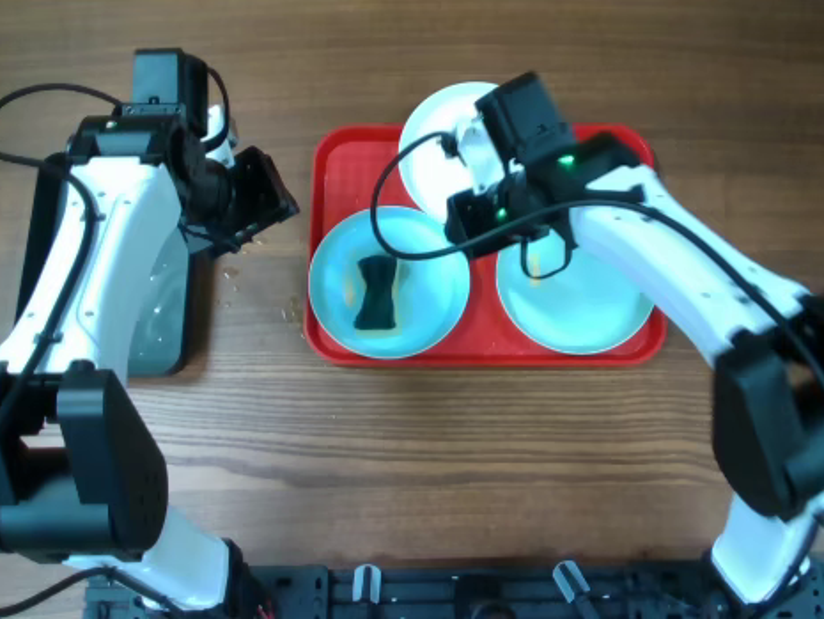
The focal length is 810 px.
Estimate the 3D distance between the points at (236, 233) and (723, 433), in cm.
46.3
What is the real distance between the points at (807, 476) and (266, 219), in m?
0.50
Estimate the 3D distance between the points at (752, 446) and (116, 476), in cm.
35.8
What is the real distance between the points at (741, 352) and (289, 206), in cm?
44.4
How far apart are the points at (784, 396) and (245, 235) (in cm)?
49.5
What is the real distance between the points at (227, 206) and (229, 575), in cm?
31.6
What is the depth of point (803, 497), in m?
0.48
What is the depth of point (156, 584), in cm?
58.1
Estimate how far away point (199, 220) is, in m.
0.70
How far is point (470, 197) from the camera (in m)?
0.77
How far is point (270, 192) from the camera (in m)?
0.74
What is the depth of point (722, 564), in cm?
67.3
